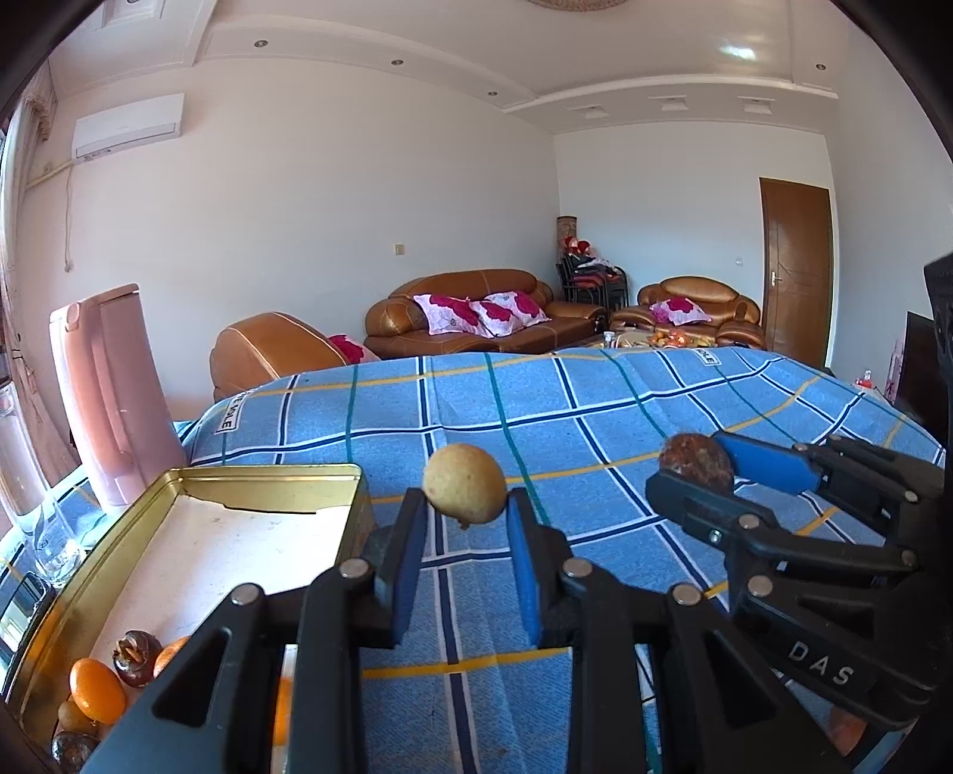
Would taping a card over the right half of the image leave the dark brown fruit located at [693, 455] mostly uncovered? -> No
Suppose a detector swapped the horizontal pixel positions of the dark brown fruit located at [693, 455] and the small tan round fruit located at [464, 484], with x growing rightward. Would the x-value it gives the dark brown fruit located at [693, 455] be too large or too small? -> Too small
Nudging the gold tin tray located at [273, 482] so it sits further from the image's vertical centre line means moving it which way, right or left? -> Left
